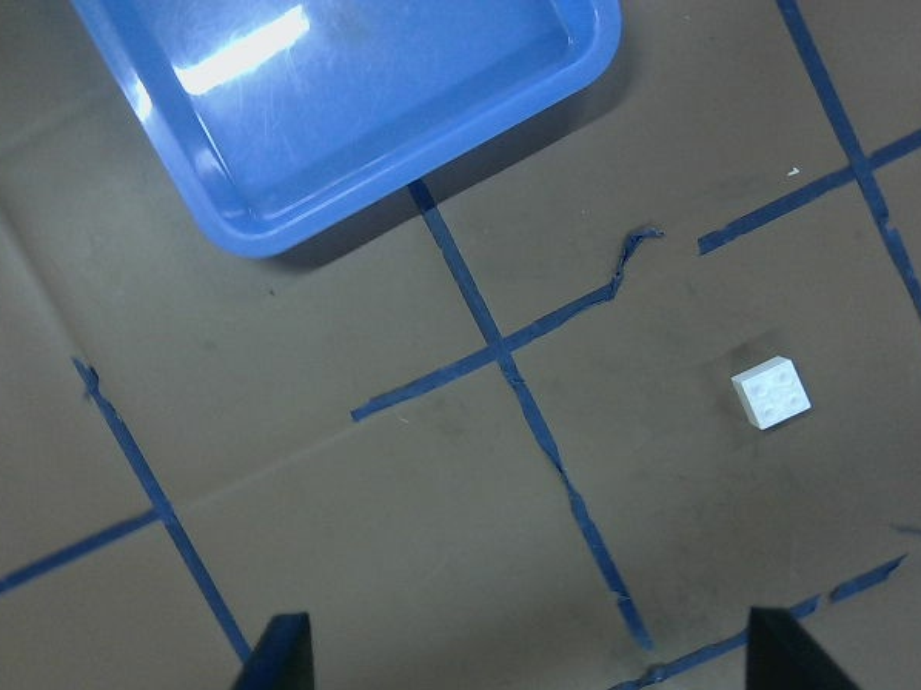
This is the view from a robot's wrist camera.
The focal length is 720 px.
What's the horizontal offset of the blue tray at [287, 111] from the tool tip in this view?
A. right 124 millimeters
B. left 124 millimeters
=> B
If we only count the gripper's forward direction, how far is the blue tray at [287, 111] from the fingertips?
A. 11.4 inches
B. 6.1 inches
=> A
